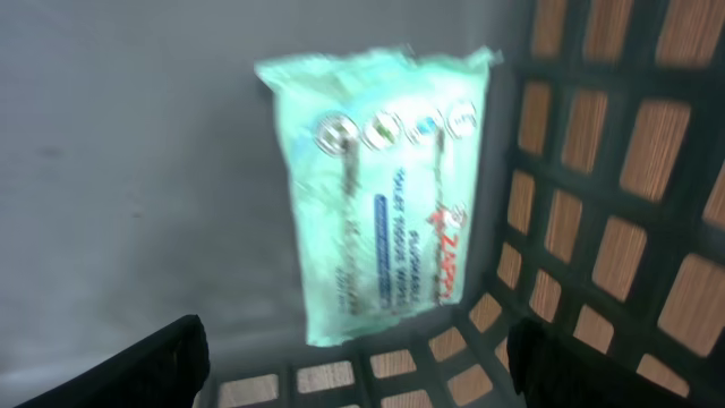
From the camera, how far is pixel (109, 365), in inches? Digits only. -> 2.6
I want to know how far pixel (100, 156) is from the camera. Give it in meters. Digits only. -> 0.139
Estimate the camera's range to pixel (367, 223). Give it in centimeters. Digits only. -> 14.2
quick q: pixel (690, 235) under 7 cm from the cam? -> Nope.
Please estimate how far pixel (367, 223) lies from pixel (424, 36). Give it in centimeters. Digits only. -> 7.4
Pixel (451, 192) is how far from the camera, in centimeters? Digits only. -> 14.4
